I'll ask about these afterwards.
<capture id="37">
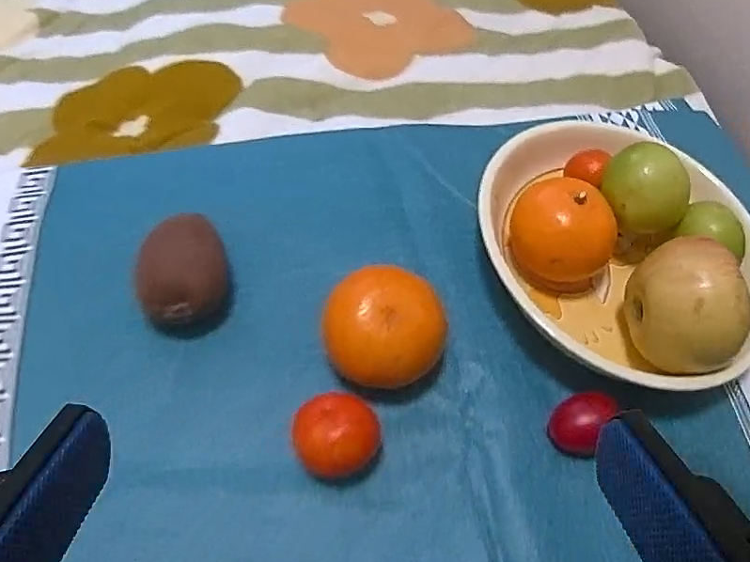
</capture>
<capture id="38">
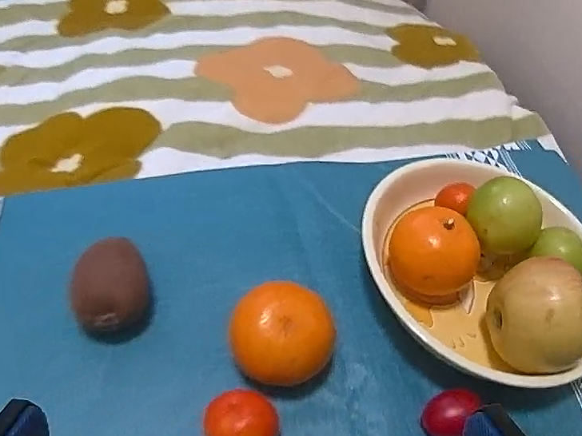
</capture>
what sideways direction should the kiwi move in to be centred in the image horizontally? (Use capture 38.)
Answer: right
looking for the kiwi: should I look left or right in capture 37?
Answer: left
